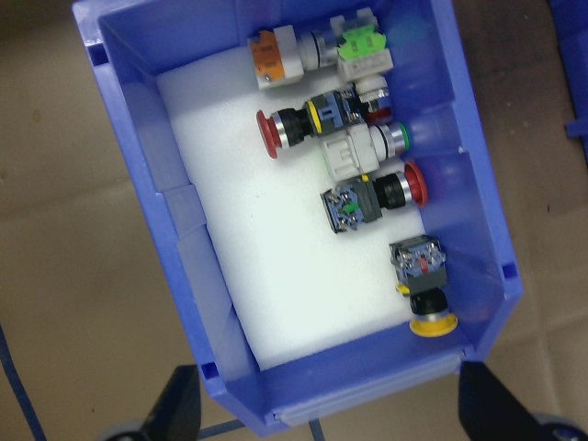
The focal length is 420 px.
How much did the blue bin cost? Can't tell from the photo
Give the depth of the switch bin seen at (276, 201) relative to the camera. [centimeters] Answer in a sentence. I'd say 36.2 cm.
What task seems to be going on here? A gripper seems to be positioned over a bin to pick up or place push-button switches.
What depth does the camera see the point at (190, 169) at in centimeters? Answer in a sentence. It's roughly 35.3 cm from the lens.
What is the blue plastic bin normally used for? Holding and sorting small parts
Does the point at (446, 99) appear deeper in the image than the point at (511, 407)? True or false? true
